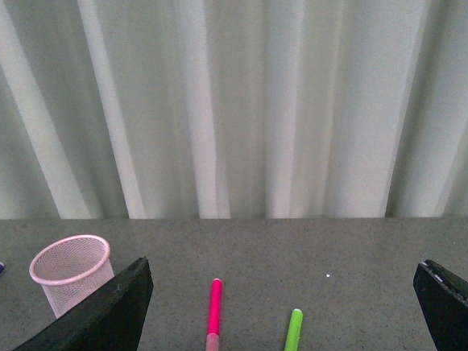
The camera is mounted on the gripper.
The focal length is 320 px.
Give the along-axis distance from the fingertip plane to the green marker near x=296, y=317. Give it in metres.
0.208 metres

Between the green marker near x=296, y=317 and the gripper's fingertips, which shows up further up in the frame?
the gripper's fingertips

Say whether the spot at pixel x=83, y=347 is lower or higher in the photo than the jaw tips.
lower

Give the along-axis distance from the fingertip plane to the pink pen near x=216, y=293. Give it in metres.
0.249 metres

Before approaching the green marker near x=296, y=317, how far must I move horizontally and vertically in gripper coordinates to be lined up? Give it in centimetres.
right by 5.1 centimetres, then down by 27.6 centimetres

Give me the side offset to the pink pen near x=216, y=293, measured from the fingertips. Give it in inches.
left by 2.3 inches

